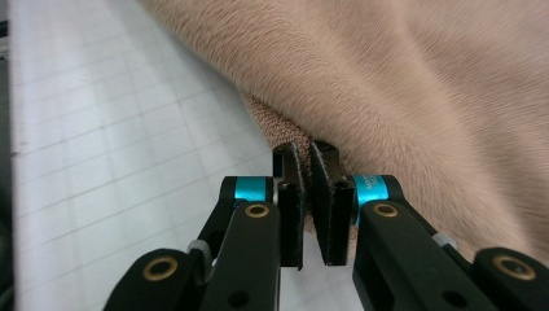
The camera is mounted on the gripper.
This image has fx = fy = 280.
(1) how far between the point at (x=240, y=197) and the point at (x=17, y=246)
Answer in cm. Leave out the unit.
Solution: 13
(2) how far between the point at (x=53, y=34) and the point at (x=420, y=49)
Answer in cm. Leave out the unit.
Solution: 27
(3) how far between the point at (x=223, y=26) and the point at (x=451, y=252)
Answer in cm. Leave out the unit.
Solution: 12
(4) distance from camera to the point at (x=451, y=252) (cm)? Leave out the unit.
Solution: 6
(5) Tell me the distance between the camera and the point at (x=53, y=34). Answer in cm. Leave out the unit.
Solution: 21
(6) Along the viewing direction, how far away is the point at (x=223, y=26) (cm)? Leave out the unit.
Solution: 12
